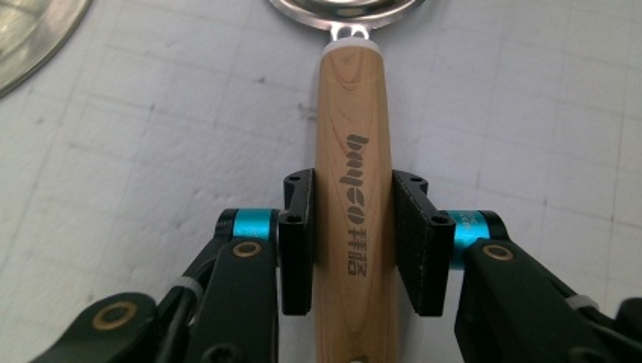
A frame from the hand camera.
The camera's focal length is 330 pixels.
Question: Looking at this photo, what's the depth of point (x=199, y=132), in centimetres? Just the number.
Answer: 11.7

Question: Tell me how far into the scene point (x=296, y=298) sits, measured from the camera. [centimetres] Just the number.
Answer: 7.3

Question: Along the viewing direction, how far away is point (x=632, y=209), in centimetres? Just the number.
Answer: 11.5

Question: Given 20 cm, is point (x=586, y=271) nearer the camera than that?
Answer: yes

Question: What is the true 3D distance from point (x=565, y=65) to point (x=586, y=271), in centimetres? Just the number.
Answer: 7.6

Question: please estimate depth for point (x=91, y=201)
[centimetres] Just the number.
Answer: 11.4

